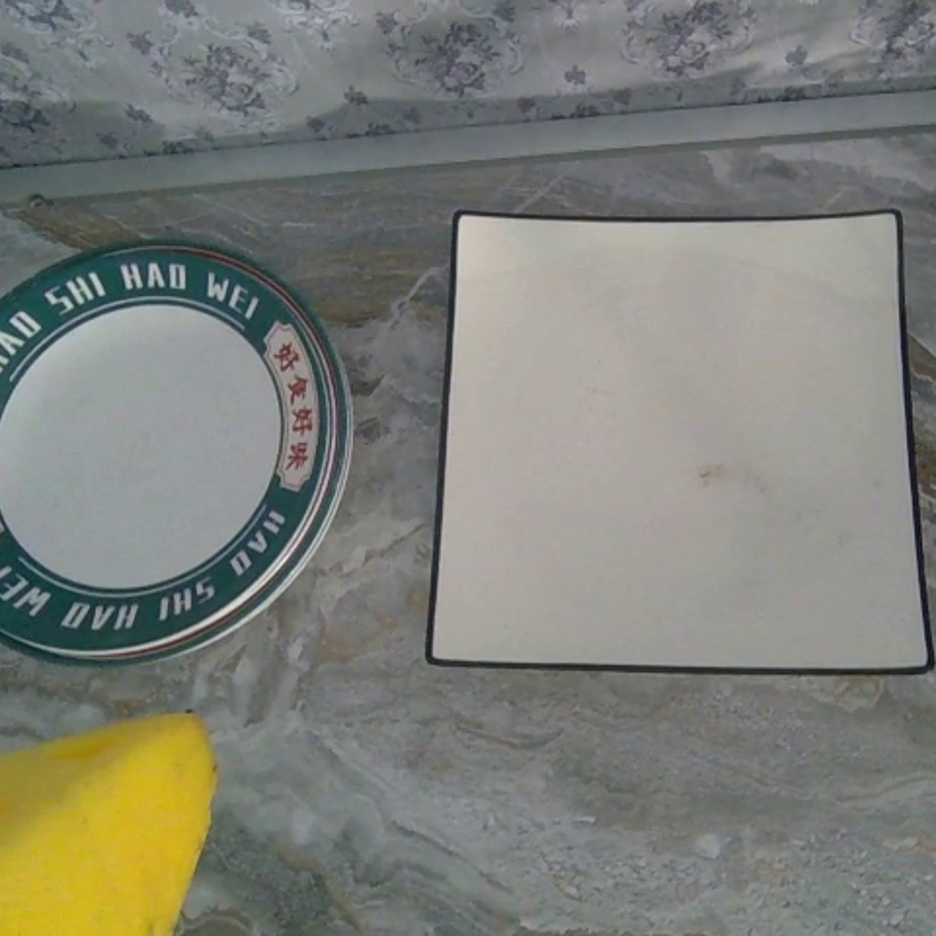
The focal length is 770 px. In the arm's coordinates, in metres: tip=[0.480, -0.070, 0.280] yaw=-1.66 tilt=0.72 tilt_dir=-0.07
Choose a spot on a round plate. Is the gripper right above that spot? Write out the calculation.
Round plate: at (149, 400)
Going straight down, the gripper lands at: (605, 704)
Offset right in the picture: about -0.209 m
Offset up in the picture: about 0.134 m
Picture right, in the arm's axes = (cos(yaw), sin(yaw)) = (cos(-1.66), sin(-1.66)) = (-0.089, -0.996)
Picture up, in the arm's axes = (-sin(yaw), cos(yaw)) = (0.996, -0.089)
Move = offset right * picture right + offset up * picture up = -0.209 * (-0.089, -0.996) + 0.134 * (0.996, -0.089) = (0.152, 0.196) m
Goal = tip + move = (0.480, -0.070) + (0.152, 0.196) = (0.632, 0.126) m
Distance to move = sqrt(0.152^2 + 0.196^2) = 0.248 m
Lined up (within 0.02 m)? 0.248 >= 0.02, so no
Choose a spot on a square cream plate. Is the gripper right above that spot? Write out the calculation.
Square cream plate: at (677, 447)
Going straight down, the gripper lands at: (605, 704)
Offset right in the picture: about 0.036 m
Offset up in the picture: about 0.117 m
Picture right, in the arm's axes = (cos(yaw), sin(yaw)) = (cos(-1.66), sin(-1.66)) = (-0.089, -0.996)
Picture up, in the arm's axes = (-sin(yaw), cos(yaw)) = (0.996, -0.089)
Move = offset right * picture right + offset up * picture up = 0.036 * (-0.089, -0.996) + 0.117 * (0.996, -0.089) = (0.113, -0.046) m
Goal = tip + move = (0.480, -0.070) + (0.113, -0.046) = (0.593, -0.116) m
Distance to move = sqrt(0.113^2 + (-0.046)^2) = 0.122 m
Lined up (within 0.02 m)? 0.122 >= 0.02, so no
